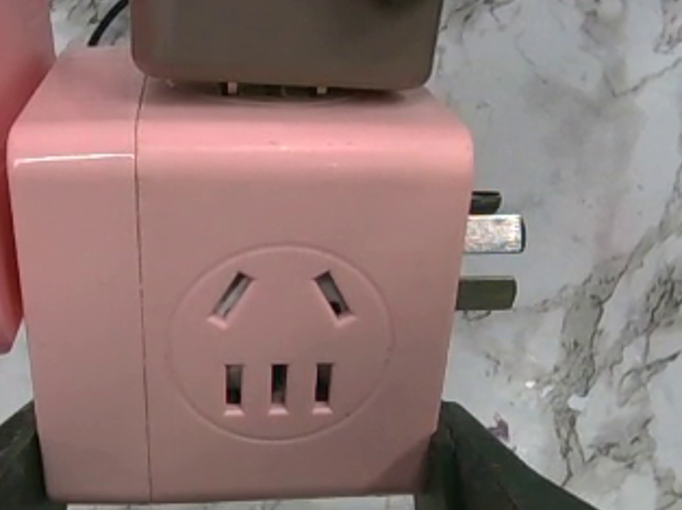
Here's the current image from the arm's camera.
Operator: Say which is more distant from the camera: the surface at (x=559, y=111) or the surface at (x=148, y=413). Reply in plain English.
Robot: The surface at (x=559, y=111) is deeper.
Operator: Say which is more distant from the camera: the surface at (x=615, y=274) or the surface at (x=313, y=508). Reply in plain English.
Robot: The surface at (x=615, y=274) is deeper.
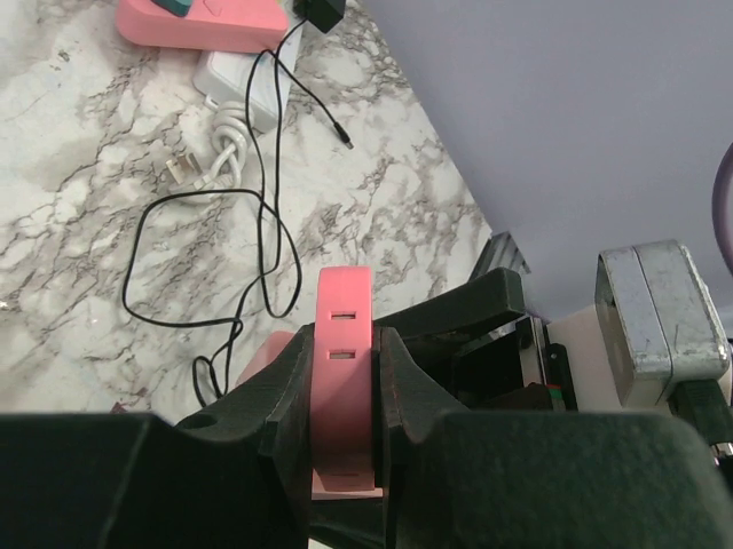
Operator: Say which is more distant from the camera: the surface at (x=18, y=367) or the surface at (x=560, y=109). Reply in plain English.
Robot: The surface at (x=560, y=109) is deeper.
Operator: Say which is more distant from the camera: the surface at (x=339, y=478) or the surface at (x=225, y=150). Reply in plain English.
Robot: The surface at (x=225, y=150) is deeper.
